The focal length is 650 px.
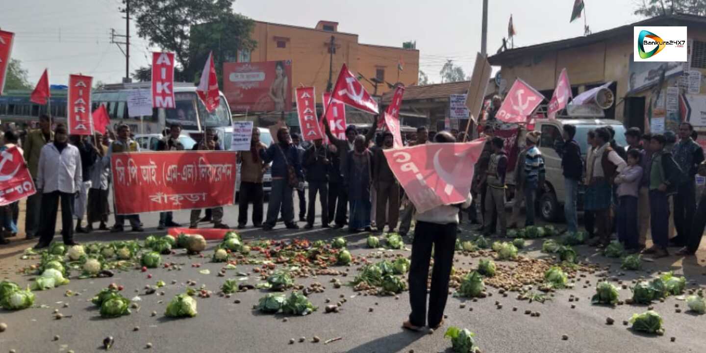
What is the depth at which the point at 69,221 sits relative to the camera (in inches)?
382

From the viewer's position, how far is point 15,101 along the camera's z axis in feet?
130

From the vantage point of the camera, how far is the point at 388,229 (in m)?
12.7

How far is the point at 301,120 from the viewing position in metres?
13.5

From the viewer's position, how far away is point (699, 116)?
17297 mm

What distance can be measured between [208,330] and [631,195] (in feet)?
24.0

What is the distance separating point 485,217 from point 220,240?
4.90 meters

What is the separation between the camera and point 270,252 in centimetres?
951

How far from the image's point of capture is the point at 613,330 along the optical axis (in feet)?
19.8

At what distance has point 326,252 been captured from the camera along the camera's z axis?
31.1ft

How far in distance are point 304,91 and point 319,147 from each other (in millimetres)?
2184

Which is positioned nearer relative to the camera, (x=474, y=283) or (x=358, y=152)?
(x=474, y=283)

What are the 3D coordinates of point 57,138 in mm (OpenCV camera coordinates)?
(-4452, -564, 9719)

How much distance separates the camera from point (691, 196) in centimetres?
1055

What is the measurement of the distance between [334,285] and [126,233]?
5.56 m

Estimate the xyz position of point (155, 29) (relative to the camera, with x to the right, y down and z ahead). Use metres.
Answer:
(-14.83, -11.05, 48.44)

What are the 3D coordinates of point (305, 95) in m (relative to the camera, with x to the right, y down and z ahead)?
(-1.05, -1.78, 14.17)

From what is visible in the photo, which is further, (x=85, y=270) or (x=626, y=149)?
(x=626, y=149)

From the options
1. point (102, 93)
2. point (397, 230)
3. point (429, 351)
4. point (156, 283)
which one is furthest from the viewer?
point (102, 93)

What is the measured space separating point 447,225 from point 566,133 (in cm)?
625

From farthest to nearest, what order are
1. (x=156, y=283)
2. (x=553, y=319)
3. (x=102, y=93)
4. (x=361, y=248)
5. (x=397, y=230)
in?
1. (x=102, y=93)
2. (x=397, y=230)
3. (x=361, y=248)
4. (x=156, y=283)
5. (x=553, y=319)

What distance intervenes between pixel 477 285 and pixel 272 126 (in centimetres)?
2795

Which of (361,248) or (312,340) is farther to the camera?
(361,248)
